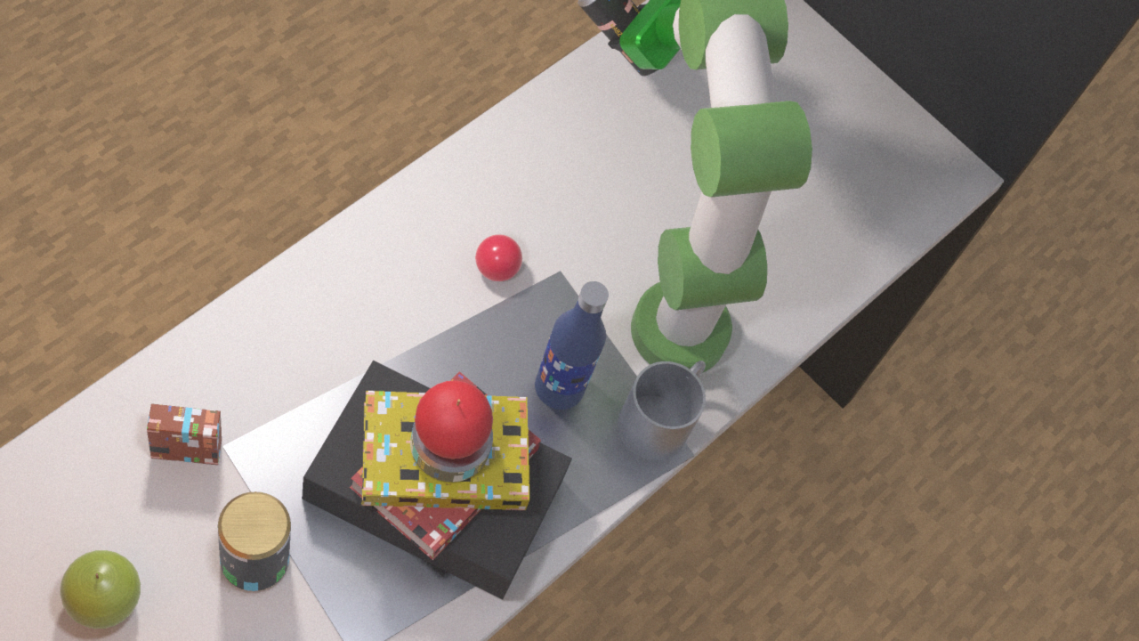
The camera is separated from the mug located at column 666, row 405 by 1.95 m.
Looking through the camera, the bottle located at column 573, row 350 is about 1.80 m away.
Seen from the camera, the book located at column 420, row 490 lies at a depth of 1.72 m.
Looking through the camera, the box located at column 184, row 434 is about 1.76 m away.
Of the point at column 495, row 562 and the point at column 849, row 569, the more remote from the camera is the point at column 849, row 569.
